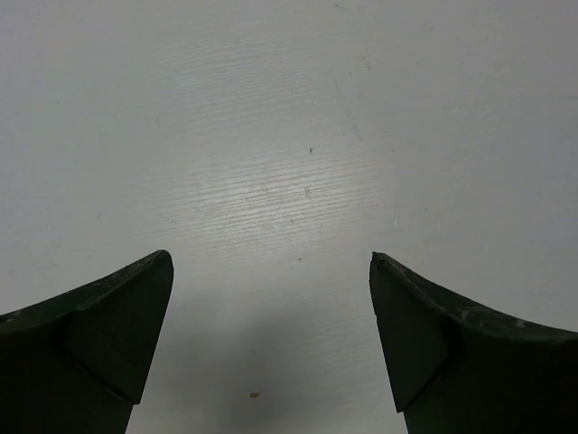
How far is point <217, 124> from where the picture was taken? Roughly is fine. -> ~27 cm
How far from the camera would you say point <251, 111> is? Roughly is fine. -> ~28 cm
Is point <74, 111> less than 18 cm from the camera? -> no
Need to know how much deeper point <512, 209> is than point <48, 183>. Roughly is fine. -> ~4 cm
